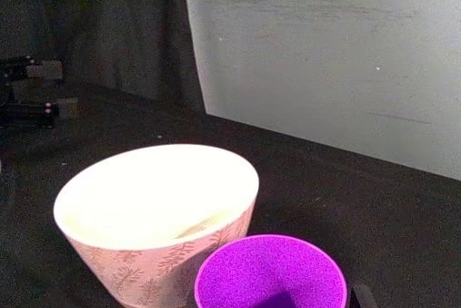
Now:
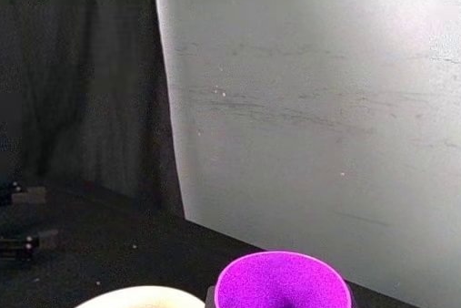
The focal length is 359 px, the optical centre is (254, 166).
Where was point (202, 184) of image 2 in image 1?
[225, 94]
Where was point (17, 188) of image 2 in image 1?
[31, 60]
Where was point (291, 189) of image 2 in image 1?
[320, 90]
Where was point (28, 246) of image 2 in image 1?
[48, 111]
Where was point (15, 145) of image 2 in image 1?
[30, 51]
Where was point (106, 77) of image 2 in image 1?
out of view
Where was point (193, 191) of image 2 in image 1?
[216, 103]
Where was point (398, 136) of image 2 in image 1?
[445, 17]
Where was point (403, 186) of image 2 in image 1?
[446, 77]
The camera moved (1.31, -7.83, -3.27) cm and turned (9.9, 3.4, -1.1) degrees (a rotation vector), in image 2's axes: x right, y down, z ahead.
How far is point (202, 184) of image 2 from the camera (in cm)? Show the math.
Match in image 1: (225, 94)
Lens distortion: small
With the camera's turn undone = (225, 94) rotated by (-9.9, -3.4, 1.1) degrees = (205, 156)
Shift in y = 156 − 184 = -28 px
Pixels from centre = 156 − 166 = -10 px
Depth = (focal length × move down − pixels from centre × move ahead) ÷ shift = (359 × (-7.83) − (-10) × (-3.27)) ÷ (-28) = (-2810.97 − 32.7) ÷ (-28) = -2843.67 ÷ (-28) = 101.6 cm
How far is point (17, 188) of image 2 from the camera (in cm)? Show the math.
Match in image 1: (31, 60)
Lens distortion: small
With the camera's turn undone = (31, 60) rotated by (-9.9, -3.4, 1.1) degrees = (11, 118)
Shift in y = 118 − 188 = -70 px
Pixels from centre = 118 − 166 = -48 px
Depth = (focal length × move down − pixels from centre × move ahead) ÷ shift = (359 × (-7.83) − (-48) × (-3.27)) ÷ (-70) = (-2810.97 − 156.96) ÷ (-70) = -2967.93 ÷ (-70) = 42.4 cm
